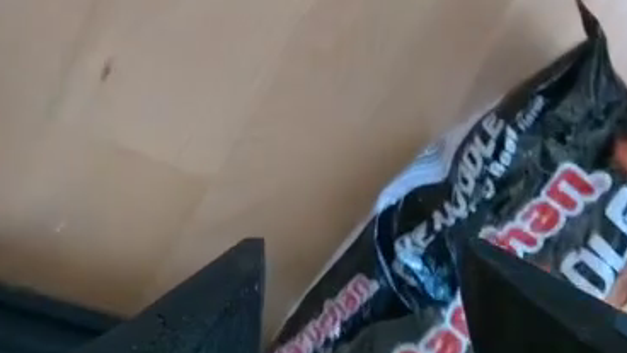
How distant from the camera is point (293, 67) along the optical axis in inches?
5.64

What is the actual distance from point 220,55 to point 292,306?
3.53 inches

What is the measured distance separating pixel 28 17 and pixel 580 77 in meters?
0.129

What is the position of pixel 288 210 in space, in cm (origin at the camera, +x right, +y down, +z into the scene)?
(-0.7, 1.0, 16.6)

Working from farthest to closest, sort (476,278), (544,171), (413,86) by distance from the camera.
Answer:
1. (413,86)
2. (544,171)
3. (476,278)

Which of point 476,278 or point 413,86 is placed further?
point 413,86

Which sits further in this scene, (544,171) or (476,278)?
(544,171)

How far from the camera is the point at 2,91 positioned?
13.1 cm

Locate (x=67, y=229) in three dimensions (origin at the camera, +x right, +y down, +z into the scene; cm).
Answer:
(-6.9, 1.5, 15.4)

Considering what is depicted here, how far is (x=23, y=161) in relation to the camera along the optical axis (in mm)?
141

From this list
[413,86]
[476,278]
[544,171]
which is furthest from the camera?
[413,86]

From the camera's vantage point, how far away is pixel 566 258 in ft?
0.452

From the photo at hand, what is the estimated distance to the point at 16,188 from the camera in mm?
144

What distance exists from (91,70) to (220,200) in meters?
0.050

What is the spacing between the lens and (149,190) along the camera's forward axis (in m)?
0.153

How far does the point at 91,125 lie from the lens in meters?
0.140

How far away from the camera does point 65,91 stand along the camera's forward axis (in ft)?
0.440

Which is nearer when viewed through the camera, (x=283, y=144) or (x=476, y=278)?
(x=476, y=278)

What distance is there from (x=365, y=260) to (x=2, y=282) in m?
0.104

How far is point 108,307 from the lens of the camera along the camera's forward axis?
0.560 ft

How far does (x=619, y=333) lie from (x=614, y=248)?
3.16 inches

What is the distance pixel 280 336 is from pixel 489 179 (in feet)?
0.237

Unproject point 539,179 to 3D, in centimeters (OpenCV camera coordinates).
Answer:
(5.5, 0.1, 13.4)
